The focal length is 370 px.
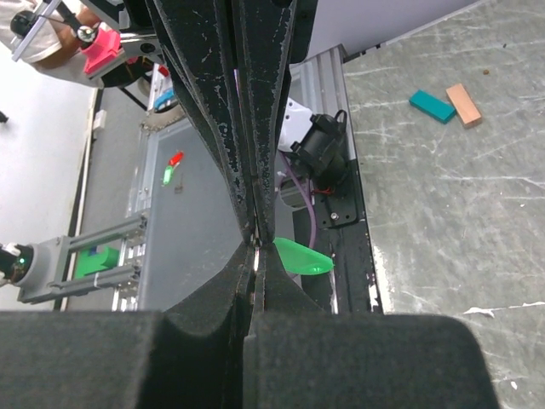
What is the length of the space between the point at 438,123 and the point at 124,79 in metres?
1.187

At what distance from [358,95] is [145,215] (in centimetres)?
54.3

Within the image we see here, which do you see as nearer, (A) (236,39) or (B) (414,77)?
(A) (236,39)

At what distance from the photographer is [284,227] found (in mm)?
656

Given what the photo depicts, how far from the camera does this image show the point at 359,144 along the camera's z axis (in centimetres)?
65.0

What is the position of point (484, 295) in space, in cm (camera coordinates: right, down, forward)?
(26.9, 11.5, 46.5)

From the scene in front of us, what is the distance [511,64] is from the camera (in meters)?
0.563

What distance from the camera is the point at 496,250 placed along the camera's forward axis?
47.8 centimetres

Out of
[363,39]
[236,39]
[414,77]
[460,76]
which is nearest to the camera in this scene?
[236,39]

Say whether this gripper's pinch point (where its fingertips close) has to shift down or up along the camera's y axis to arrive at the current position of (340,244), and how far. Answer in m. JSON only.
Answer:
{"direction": "down", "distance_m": 0.045}

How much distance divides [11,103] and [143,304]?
232.7 centimetres

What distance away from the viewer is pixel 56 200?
247.3 cm

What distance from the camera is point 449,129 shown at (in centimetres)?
57.4

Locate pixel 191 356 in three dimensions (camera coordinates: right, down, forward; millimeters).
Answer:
(-10, 19, 45)

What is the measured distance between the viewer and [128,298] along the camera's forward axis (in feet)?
2.636

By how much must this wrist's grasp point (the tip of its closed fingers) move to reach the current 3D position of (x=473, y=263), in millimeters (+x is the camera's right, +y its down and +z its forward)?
(270, 60, 336)

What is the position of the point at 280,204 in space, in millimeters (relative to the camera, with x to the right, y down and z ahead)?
(15, 1, 680)

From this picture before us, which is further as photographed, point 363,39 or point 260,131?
point 363,39

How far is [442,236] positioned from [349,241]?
13.6cm

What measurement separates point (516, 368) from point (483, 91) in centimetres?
39.6

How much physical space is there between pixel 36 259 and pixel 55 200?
5.891 feet

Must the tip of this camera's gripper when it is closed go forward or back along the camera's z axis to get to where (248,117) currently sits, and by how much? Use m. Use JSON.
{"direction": "back", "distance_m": 0.036}

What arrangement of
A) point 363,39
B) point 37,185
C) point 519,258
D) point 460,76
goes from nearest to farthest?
point 519,258 → point 460,76 → point 363,39 → point 37,185

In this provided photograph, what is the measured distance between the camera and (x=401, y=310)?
20.03 inches

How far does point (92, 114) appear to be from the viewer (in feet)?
9.608

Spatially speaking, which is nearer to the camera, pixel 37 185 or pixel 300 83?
pixel 300 83

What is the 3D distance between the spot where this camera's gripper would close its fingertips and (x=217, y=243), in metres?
0.589
